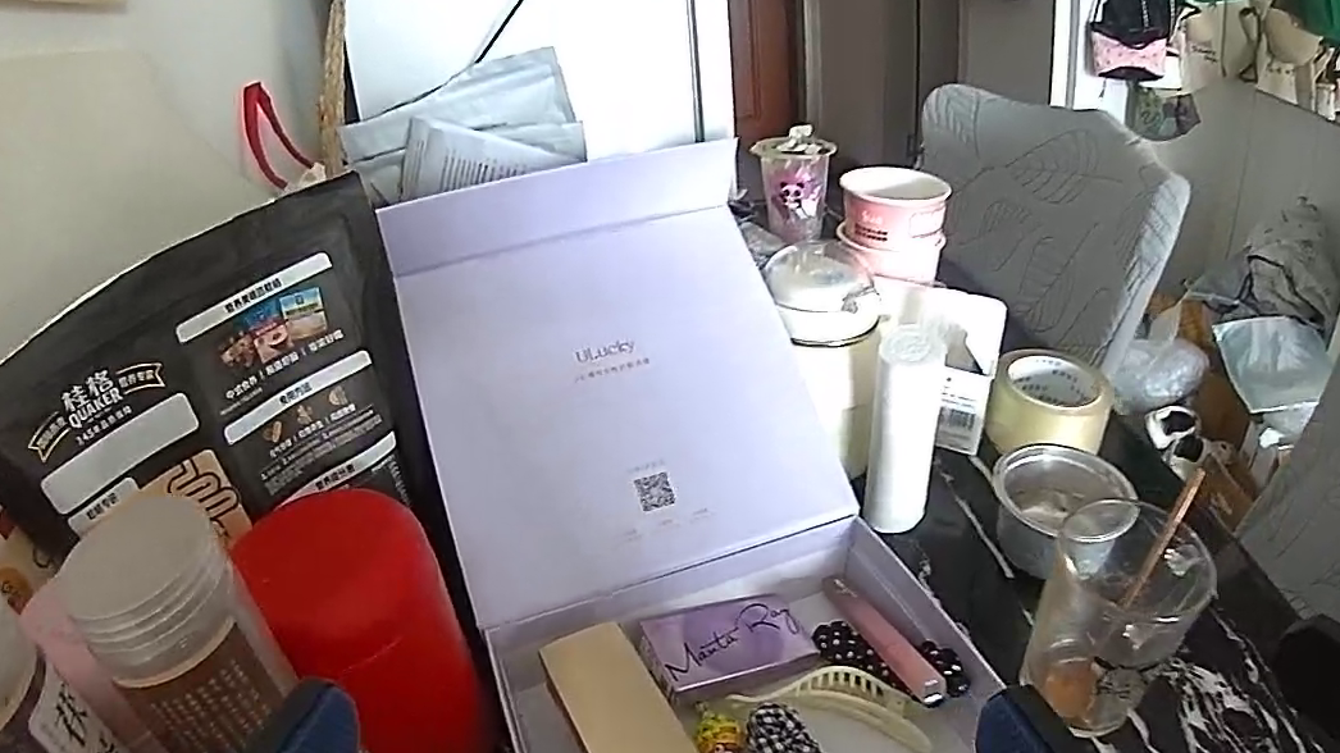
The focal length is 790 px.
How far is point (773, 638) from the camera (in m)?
0.423
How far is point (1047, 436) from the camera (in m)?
0.544
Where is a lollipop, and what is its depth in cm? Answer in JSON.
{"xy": [719, 733], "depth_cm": 37.2}
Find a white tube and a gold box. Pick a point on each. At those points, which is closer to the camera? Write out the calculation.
White tube: pixel (902, 429), depth ≈ 47.2 cm
Gold box: pixel (627, 730), depth ≈ 34.0 cm
Depths: 34.0 < 47.2
Closer: gold box
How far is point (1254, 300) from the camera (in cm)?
157.1
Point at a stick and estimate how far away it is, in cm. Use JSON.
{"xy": [1166, 537], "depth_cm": 34.3}
